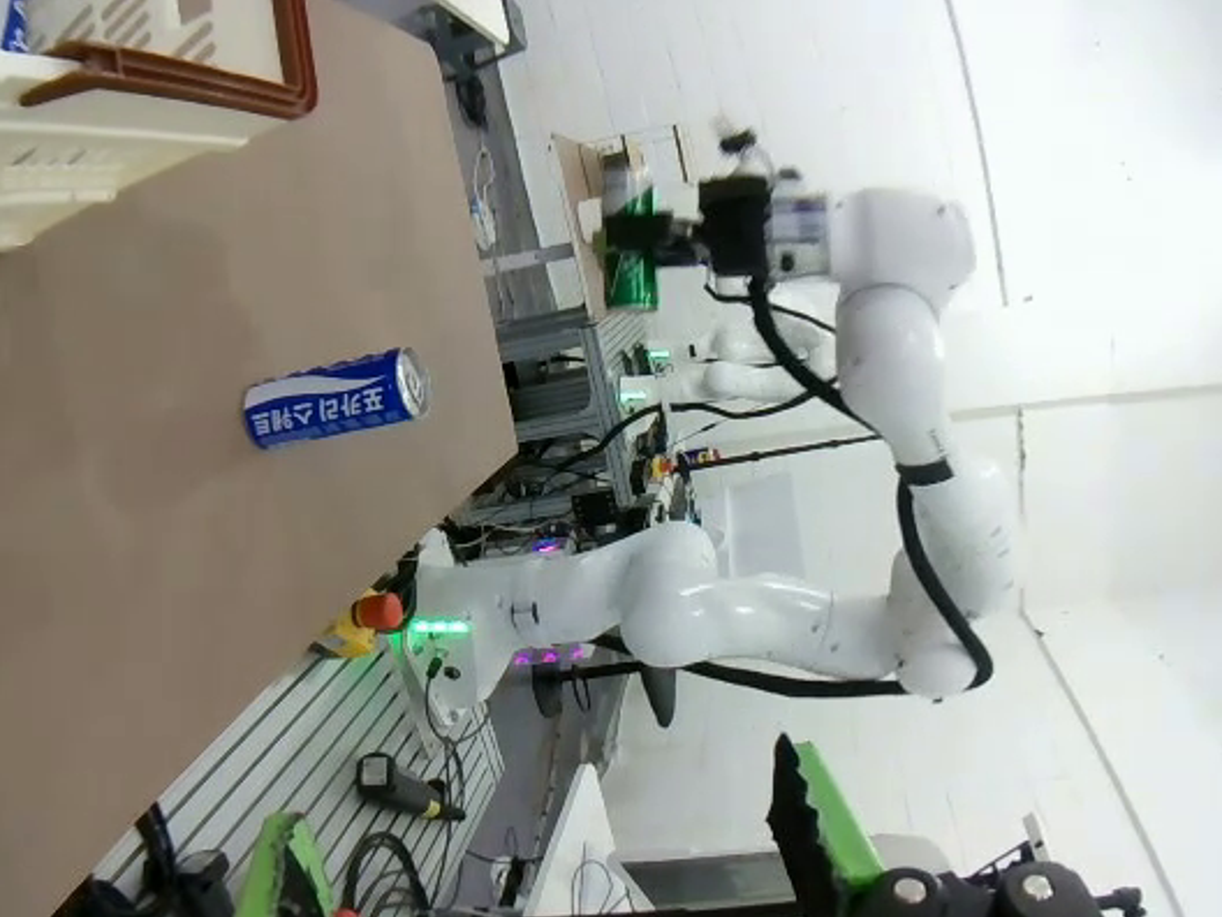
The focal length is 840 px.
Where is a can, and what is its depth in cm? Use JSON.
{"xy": [376, 390], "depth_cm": 55.7}
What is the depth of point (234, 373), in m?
0.57
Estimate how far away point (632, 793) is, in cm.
385.9
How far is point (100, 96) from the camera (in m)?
0.21
